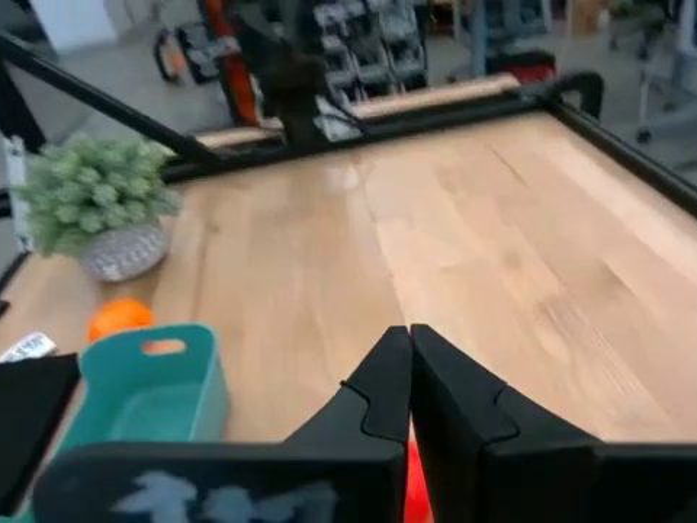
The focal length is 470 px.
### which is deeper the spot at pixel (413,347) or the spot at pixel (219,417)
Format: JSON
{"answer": "spot at pixel (219,417)"}

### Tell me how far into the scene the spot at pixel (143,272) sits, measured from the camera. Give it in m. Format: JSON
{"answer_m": 0.495}

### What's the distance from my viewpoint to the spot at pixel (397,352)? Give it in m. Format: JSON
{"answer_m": 0.086}

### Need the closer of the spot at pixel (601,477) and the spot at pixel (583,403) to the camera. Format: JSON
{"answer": "spot at pixel (601,477)"}

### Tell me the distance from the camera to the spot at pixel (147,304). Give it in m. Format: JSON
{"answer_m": 0.461}

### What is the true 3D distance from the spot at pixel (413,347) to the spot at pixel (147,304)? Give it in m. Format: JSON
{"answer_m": 0.426}

